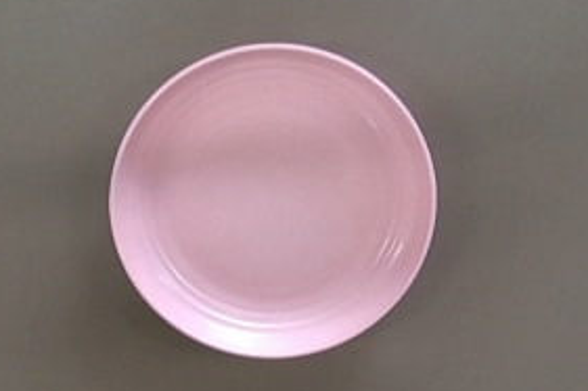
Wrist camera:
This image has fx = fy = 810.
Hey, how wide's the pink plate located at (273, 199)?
19.5 cm

